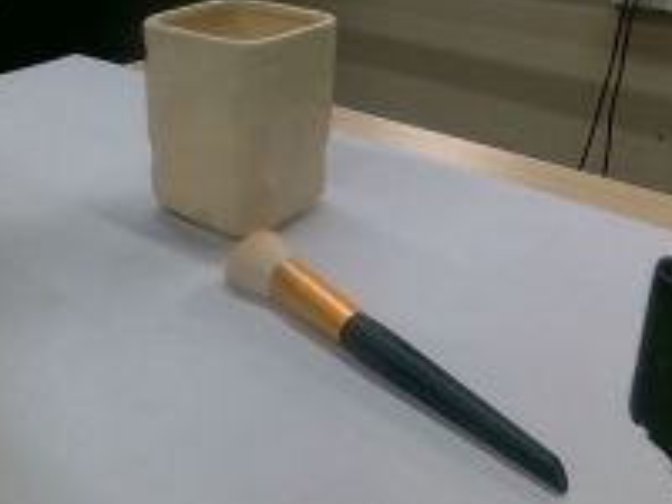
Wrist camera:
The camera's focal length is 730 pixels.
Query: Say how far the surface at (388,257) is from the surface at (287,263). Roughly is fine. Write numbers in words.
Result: Seven centimetres
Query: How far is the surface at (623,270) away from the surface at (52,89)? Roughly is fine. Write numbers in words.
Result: Forty-six centimetres
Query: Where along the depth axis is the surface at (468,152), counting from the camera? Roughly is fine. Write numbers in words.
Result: Fifty-seven centimetres
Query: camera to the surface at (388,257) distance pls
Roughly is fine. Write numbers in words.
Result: Thirty-nine centimetres
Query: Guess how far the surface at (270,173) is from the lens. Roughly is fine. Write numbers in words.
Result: Thirty-seven centimetres
